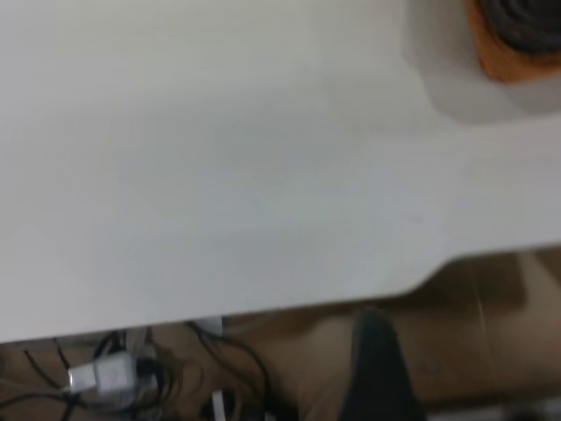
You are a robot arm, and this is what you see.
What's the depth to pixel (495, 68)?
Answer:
Maybe 41.5 cm.
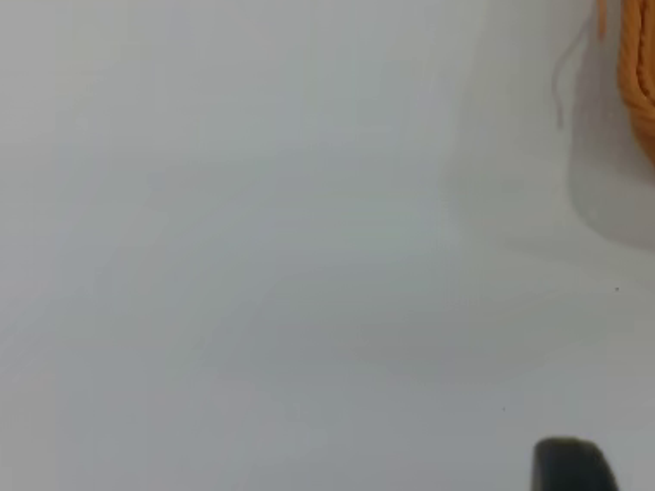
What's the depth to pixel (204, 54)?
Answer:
Maybe 59.2 cm.
